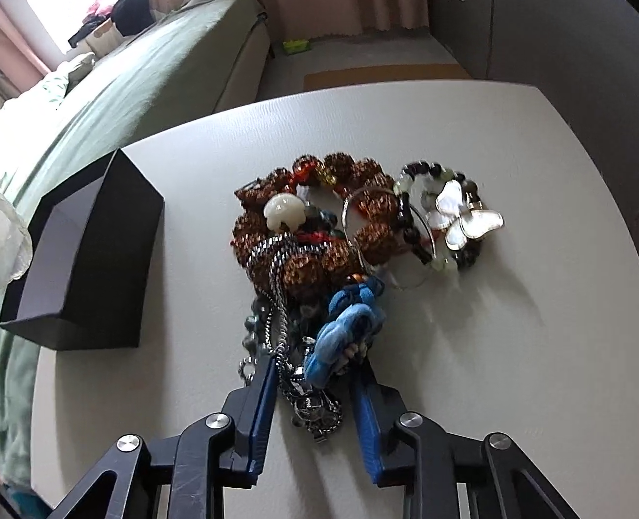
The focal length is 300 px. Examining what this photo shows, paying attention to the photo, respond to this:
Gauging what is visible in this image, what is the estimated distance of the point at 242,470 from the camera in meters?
0.061

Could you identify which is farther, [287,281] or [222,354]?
[222,354]

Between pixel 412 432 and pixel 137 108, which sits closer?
pixel 412 432

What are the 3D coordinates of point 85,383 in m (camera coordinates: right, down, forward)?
(-0.164, 0.083, 0.150)

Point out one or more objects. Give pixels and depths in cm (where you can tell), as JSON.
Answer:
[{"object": "open black box", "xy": [86, 255], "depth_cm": 12.7}, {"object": "blue knotted cord charm", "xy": [344, 331]}]

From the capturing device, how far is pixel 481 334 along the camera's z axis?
12.2 centimetres

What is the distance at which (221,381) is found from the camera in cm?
13.7

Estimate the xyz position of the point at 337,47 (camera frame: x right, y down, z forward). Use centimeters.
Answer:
(9.2, -101.6, 117.6)

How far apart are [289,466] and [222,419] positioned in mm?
62

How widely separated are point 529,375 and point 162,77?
618mm

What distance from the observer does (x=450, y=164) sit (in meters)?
0.170

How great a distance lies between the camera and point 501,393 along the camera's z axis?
107mm

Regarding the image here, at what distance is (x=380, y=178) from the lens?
0.486 ft

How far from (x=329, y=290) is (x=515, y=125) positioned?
0.631ft

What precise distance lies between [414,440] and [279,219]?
4.23 inches

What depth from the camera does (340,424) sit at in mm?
116

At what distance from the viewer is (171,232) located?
194 mm

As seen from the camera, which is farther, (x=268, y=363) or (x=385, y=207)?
(x=385, y=207)
